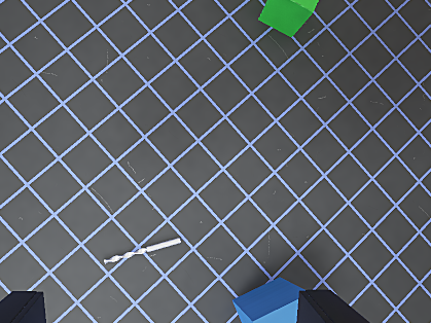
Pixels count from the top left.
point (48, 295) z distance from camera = 0.179 metres
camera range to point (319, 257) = 0.234 metres
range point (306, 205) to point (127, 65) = 0.176 metres
